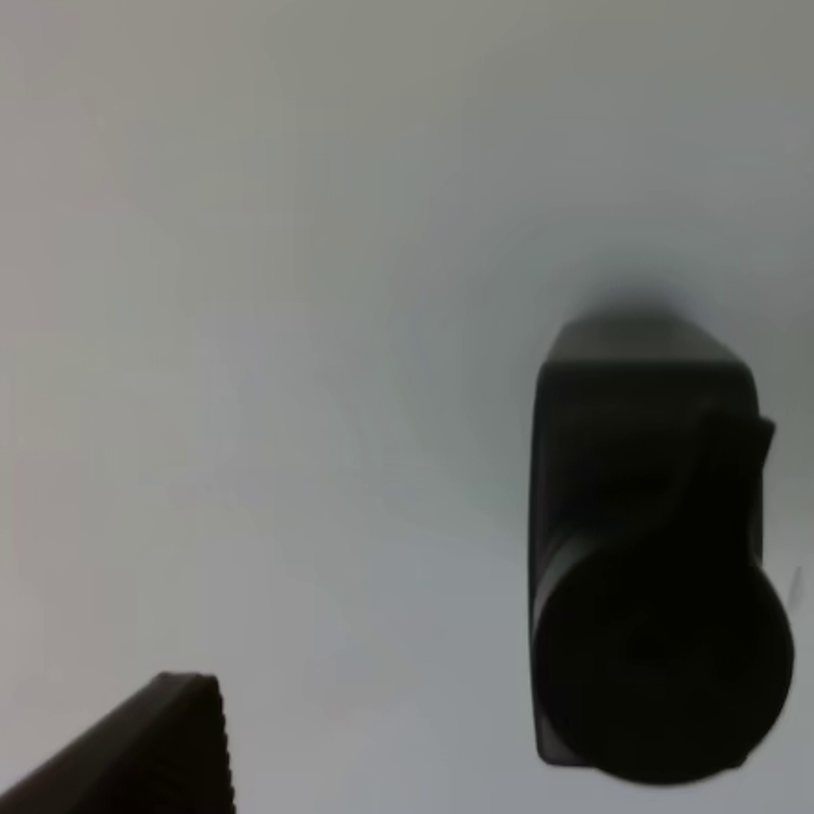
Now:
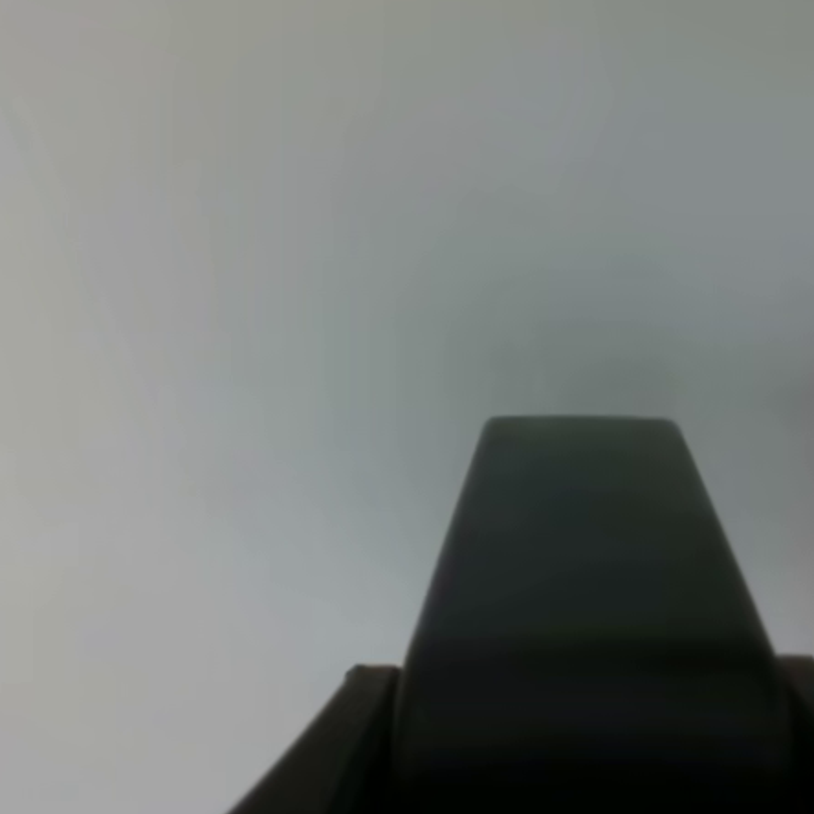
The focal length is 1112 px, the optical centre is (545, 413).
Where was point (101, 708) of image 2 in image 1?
[251, 542]
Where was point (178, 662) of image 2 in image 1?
[315, 501]
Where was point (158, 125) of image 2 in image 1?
[297, 44]
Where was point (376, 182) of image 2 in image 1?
[474, 85]
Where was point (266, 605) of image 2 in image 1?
[387, 451]
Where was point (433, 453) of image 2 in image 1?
[524, 316]
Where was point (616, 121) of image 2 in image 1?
[672, 25]
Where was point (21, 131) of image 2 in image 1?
[186, 53]
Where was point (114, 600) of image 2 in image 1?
[262, 448]
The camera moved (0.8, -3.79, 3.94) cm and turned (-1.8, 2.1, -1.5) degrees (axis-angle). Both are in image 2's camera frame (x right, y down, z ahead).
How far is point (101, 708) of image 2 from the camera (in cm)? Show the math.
Same point in image 1: (251, 542)
Lens distortion: small
Corrected for the turn = (251, 542) rotated by (1.8, -2.1, 1.5) degrees = (205, 500)
Parallax in y = 500 − 708 = -208 px
Pixels from centre = 500 − 413 = 87 px
Depth = (focal length × move down − pixels from centre × move ahead) ÷ parallax = (1112 × (-3.79) − 87 × 3.94) ÷ (-208) = (-4214.48 − 342.78) ÷ (-208) = -4557.26 ÷ (-208) = 21.9 cm
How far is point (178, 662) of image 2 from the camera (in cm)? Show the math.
Same point in image 1: (315, 501)
Lens distortion: small
Corrected for the turn = (315, 501) rotated by (1.8, -2.1, 1.5) degrees = (271, 460)
Parallax in y = 460 − 662 = -202 px
Pixels from centre = 460 − 413 = 47 px
Depth = (focal length × move down − pixels from centre × move ahead) ÷ parallax = (1112 × (-3.79) − 47 × 3.94) ÷ (-202) = (-4214.48 − 185.18) ÷ (-202) = -4399.66 ÷ (-202) = 21.8 cm
